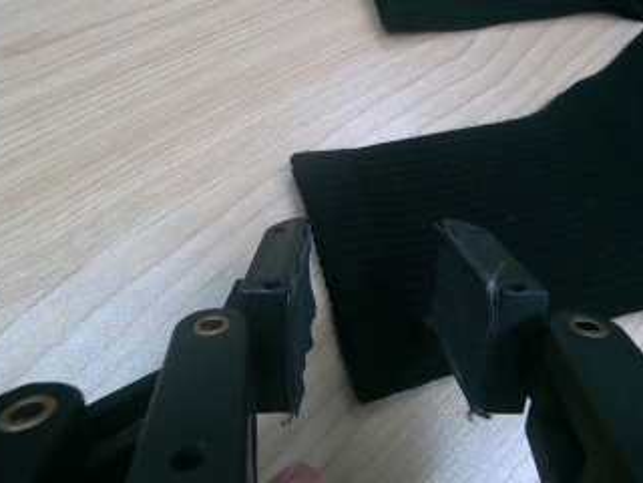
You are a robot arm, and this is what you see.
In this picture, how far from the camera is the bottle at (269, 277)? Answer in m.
not in frame
Give the pixel coordinates of a cuff.
(380, 292)
